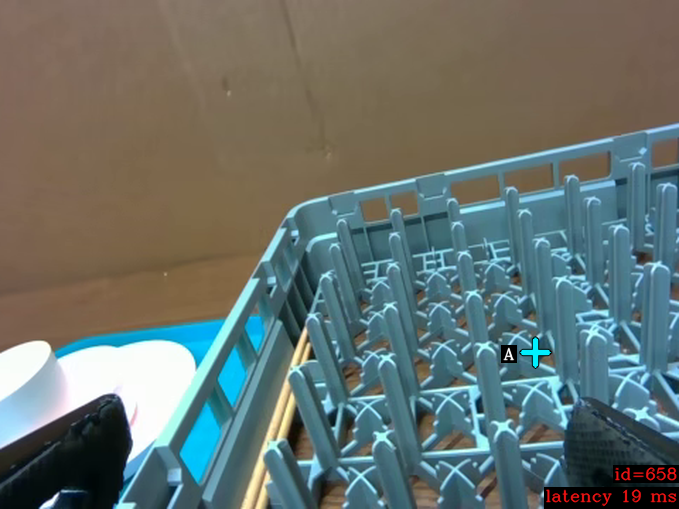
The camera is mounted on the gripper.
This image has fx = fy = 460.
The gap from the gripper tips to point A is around 26.5 cm.
